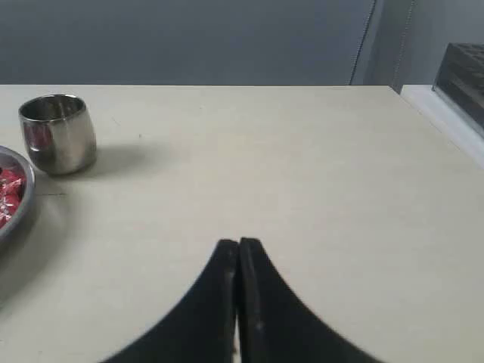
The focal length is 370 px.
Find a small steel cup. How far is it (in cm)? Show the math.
Pixel: (58, 134)
Endpoints: (50, 95), (67, 174)
Size in pixels = √((67 - 50)² + (174 - 95)²) = 81 px
Physical size ≈ 9.4 cm
Distance from the camera = focal length · physical size / size in pixels = 370 · 9.4 / 81 = 42.9 cm
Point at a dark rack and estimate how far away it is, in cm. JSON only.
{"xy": [466, 71], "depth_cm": 58.6}
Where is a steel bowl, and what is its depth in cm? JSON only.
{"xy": [23, 205], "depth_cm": 33.1}
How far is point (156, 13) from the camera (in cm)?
74.5
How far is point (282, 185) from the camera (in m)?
0.431
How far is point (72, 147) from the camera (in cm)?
41.3
